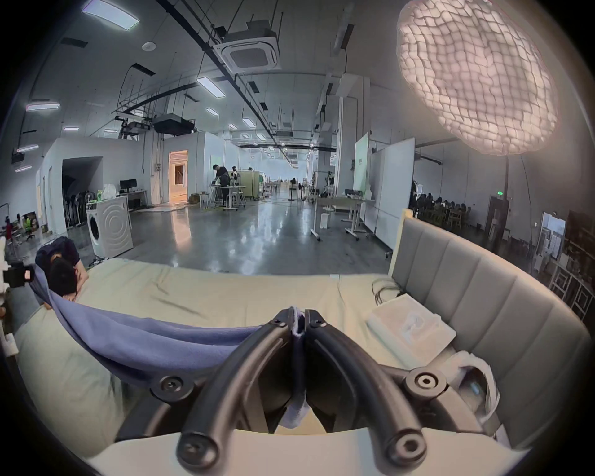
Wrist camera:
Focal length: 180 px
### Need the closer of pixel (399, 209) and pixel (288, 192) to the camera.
Pixel (399, 209)

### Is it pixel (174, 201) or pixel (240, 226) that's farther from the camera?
Pixel (174, 201)

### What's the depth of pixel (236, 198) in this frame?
Around 5.77 metres

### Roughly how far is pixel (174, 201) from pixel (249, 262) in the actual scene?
Around 6.46 metres

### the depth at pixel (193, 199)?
Around 6.13 metres

